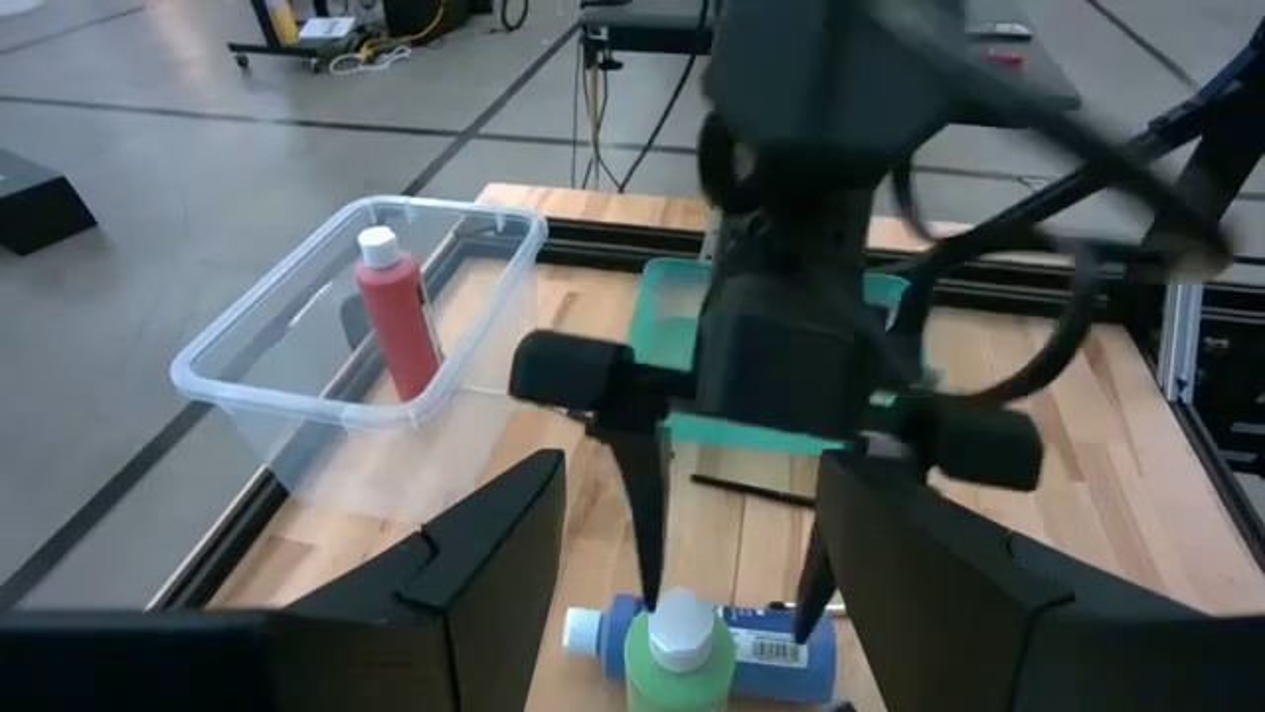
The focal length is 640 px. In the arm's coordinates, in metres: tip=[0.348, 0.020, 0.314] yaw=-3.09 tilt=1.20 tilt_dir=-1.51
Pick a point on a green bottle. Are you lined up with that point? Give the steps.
Green bottle: at (678, 643)
Spot straight below the gripper: below the image
Offset right in the image ≈ 0.002 m
Offset up in the image ≈ 0.049 m
Image right, in the arm's axes = (cos(yaw), sin(yaw)) = (cos(-3.09), sin(-3.09)) = (-0.999, -0.052)
Image up, in the arm's axes = (-sin(yaw), cos(yaw)) = (0.052, -0.999)
Move = offset right × image right + offset up × image up = 0.002 × (-0.999, -0.052) + 0.049 × (0.052, -0.999) = (0.001, -0.049) m
Target = tip + move = (0.348, 0.020) + (0.001, -0.049) = (0.349, -0.029) m
Distance to move = √(0.001² + (-0.049)²) = 0.049 m
Lined up (within 0.02 m)? 0.049 ≥ 0.02, so no
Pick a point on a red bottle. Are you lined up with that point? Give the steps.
Red bottle: at (388, 275)
Spot straight below the gripper: below the image
Offset right in the image ≈ -0.205 m
Offset up in the image ≈ 0.335 m
Image right, in the arm's axes = (cos(yaw), sin(yaw)) = (cos(-3.09), sin(-3.09)) = (-0.999, -0.052)
Image up, in the arm's axes = (-sin(yaw), cos(yaw)) = (0.052, -0.999)
Move = offset right × image right + offset up × image up = -0.205 × (-0.999, -0.052) + 0.335 × (0.052, -0.999) = (0.222, -0.324) m
Target = tip + move = (0.348, 0.020) + (0.222, -0.324) = (0.570, -0.304) m
Distance to move = √(0.222² + (-0.324)²) = 0.393 m
Lined up (within 0.02 m)? 0.393 ≥ 0.02, so no
